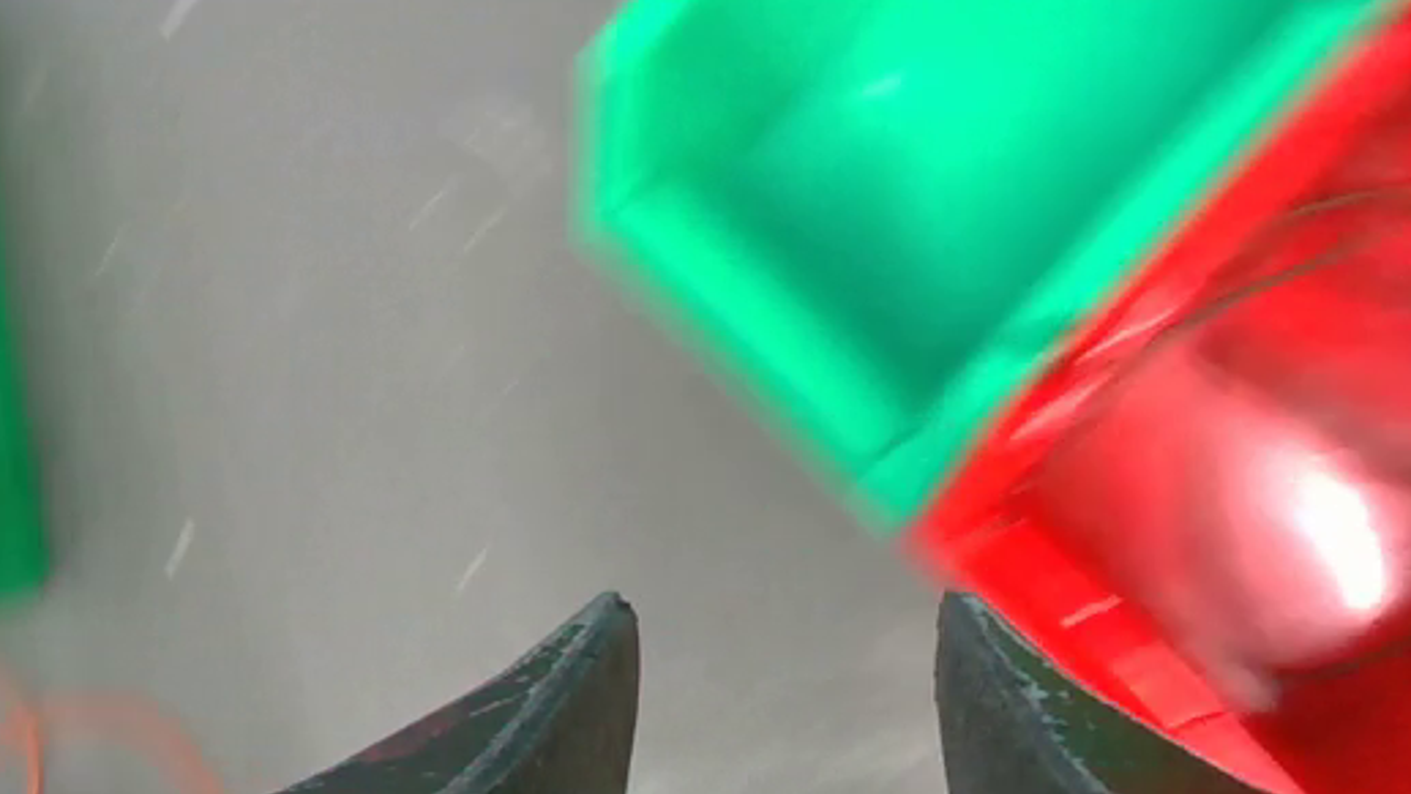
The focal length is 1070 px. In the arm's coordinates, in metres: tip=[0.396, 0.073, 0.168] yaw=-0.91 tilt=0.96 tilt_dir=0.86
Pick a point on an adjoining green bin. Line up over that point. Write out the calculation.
Adjoining green bin: at (956, 50)
Spot straight below the gripper: (942, 574)
Error right in the picture ~ 0.006 m
Error up in the picture ~ 0.143 m
Picture right, in the arm's axes = (cos(yaw), sin(yaw)) = (cos(-0.91), sin(-0.91)) = (0.614, -0.790)
Picture up, in the arm's axes = (-sin(yaw), cos(yaw)) = (0.790, 0.614)
Move = error right * picture right + error up * picture up = 0.006 * (0.614, -0.790) + 0.143 * (0.790, 0.614) = (0.117, 0.083) m
Goal = tip + move = (0.396, 0.073) + (0.117, 0.083) = (0.513, 0.156) m
Distance to move = sqrt(0.117**2 + 0.083**2) = 0.143 m
Lined up before moving (within 0.02 m)? 0.143 >= 0.02, so no
